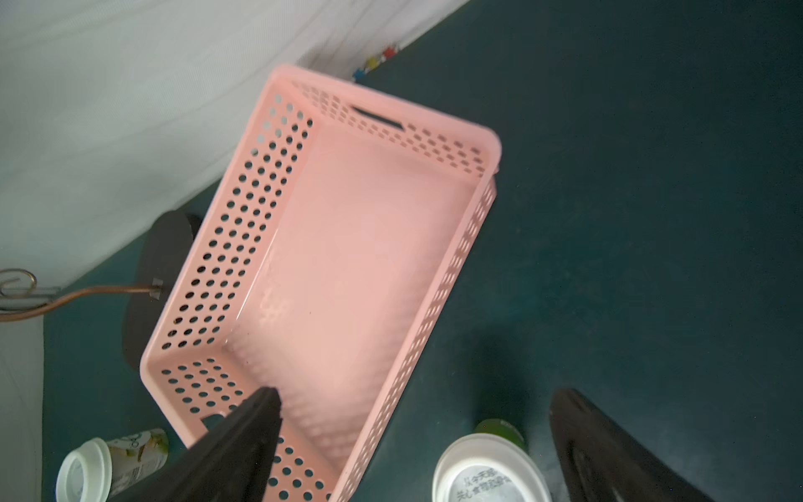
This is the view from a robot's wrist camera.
**Question:** A point further along the ray from the yogurt cup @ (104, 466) past the lid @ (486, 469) lies on which side of the lid, left or right?
**Answer:** right

**Question:** To widen the gap between the yogurt cup and the lid by moving only the lid, should it be shoved right or left in the image?
**Answer:** right

**Question:** A shout from the camera bounces off each object. Which of the lid or the yogurt cup sends its echo back slower?
**Answer:** the yogurt cup

**Question:** With a depth crop keeping only points closer than some threshold, which of the yogurt cup or the lid could be kept while the other is removed?
**Answer:** the lid

